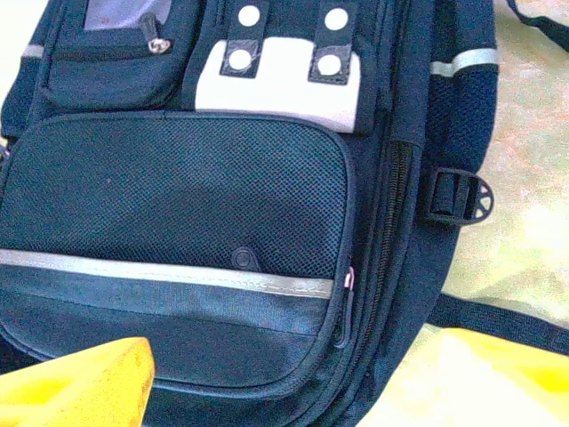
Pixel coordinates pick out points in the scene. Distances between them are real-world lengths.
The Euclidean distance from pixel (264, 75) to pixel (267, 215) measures 3.9 inches.
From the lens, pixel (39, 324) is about 8.3 inches away.
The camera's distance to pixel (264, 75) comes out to 9.0 inches.
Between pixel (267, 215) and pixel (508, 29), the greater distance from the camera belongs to pixel (508, 29).
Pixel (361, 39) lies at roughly 8.8 inches from the camera.
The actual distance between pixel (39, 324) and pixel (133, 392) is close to 6.7 inches.
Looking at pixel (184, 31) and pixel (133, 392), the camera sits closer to pixel (133, 392).
